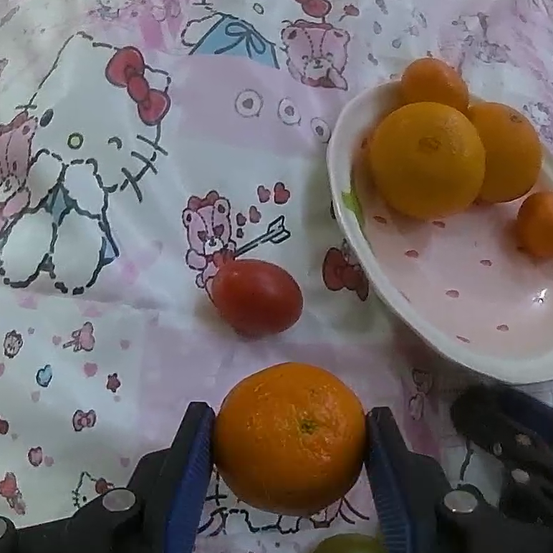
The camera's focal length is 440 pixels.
The real width of the red tomato is roughly 38 mm.
The span of the orange @ (291,426) from edge to edge is 40 mm.
Between the pink plate and the orange @ (291,426), the one that lies farther from the camera is the pink plate.
